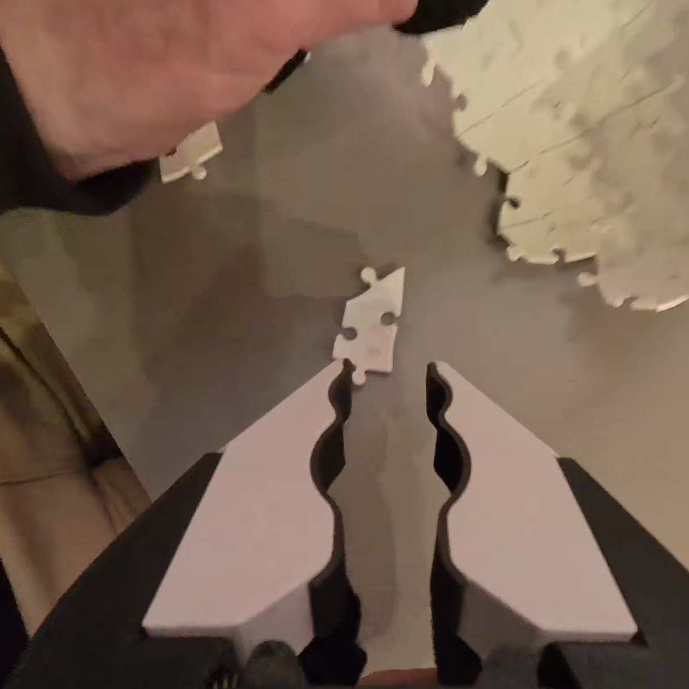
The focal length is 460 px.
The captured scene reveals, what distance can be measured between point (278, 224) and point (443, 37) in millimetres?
84

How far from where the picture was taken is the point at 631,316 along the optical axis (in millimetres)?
172

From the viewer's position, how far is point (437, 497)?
0.162 metres

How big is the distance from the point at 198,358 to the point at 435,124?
0.133m

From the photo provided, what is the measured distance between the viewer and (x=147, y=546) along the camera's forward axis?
0.241 feet

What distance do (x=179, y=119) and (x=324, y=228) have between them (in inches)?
2.70

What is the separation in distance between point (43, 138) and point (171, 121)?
34mm

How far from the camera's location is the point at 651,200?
0.165m

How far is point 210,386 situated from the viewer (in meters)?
0.181

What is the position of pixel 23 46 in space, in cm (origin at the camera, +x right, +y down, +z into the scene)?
(-7.0, -6.4, 12.3)

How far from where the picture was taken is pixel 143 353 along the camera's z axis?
0.186 metres

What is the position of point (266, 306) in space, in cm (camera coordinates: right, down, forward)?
(-2.8, -1.2, 18.6)

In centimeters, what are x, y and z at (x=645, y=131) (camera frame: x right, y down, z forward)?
(10.8, -7.3, 16.6)

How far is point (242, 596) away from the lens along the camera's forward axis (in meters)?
0.064

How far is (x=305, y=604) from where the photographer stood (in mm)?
64

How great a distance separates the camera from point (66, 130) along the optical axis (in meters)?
0.135
